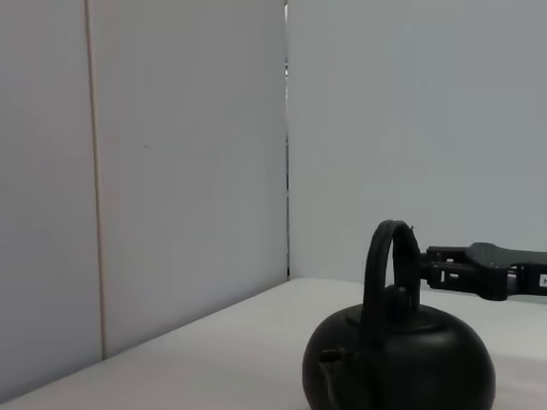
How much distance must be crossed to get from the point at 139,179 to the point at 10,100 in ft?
0.564

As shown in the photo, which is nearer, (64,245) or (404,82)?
(64,245)

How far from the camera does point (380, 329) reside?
0.435m

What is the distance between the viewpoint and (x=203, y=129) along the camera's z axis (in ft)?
2.538

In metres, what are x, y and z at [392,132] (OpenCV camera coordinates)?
(0.159, -0.097, 0.881)

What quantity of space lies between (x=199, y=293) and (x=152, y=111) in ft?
0.754

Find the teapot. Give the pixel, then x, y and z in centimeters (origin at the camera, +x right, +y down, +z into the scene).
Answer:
[401, 382], at (8.0, 11.3, 41.5)

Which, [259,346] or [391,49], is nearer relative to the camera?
[259,346]

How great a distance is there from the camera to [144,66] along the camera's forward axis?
0.677 m

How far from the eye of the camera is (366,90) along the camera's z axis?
889mm

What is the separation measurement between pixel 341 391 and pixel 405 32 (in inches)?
22.40

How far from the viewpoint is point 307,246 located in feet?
3.170

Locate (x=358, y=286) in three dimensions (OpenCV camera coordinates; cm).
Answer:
(11.9, 11.5, 91.7)

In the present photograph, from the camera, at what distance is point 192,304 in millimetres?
774

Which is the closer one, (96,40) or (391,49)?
(96,40)

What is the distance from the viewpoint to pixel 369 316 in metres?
0.432

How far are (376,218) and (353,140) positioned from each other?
113 millimetres

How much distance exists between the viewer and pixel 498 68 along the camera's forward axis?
0.809 meters
